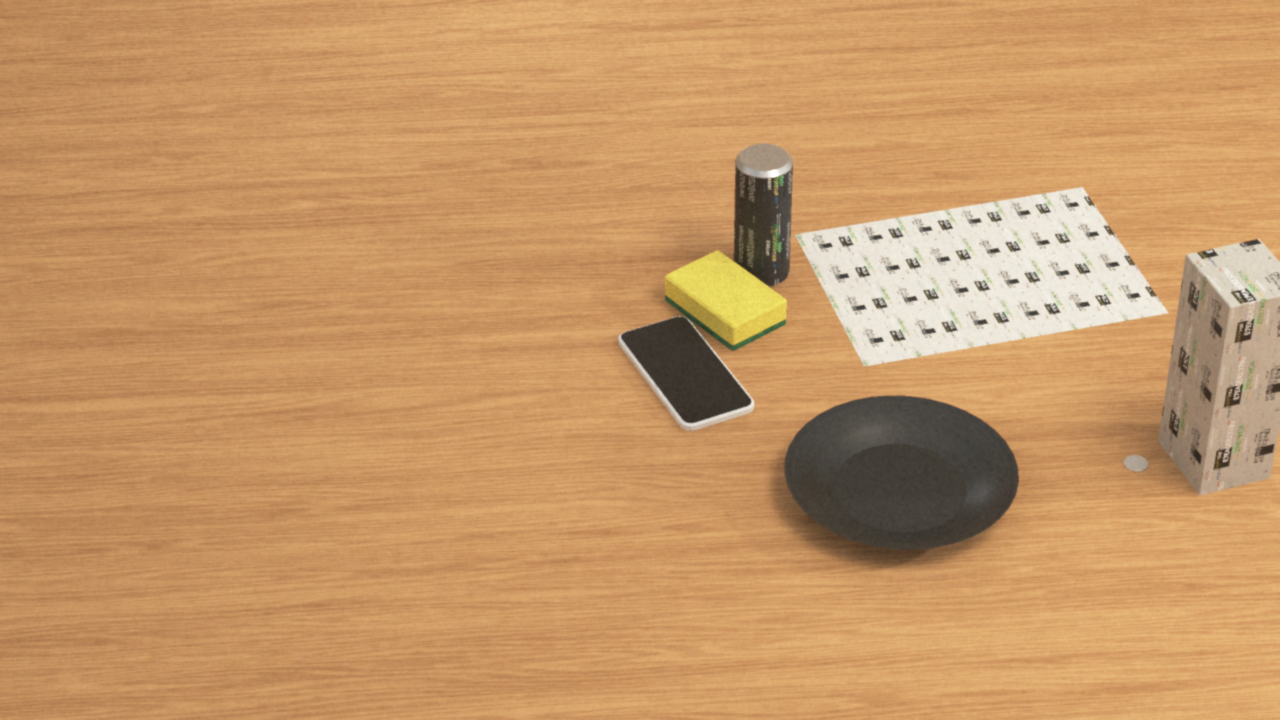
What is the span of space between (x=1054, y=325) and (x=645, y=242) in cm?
40.1

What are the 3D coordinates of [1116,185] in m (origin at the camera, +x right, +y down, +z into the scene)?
(0.471, -0.173, 2.628)

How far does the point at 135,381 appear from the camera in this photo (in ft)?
7.884

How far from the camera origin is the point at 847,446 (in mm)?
2312

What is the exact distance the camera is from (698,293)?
2.448 meters

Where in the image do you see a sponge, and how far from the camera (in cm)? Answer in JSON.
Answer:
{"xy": [725, 300], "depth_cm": 243.9}

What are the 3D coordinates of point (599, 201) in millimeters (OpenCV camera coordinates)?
(-40, -156, 2615)

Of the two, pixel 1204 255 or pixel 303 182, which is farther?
pixel 303 182

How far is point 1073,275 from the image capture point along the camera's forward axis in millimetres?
2513

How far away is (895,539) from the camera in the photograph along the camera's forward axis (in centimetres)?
221.3

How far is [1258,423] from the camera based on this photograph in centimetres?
223.7

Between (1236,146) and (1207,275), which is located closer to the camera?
(1207,275)

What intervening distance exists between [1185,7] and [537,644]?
1.180m

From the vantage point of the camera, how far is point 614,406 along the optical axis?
2.369 metres

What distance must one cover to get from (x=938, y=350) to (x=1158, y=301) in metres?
0.223

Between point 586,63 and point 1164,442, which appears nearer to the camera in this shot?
point 1164,442

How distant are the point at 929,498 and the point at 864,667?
0.208 meters

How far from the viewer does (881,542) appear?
7.209 ft
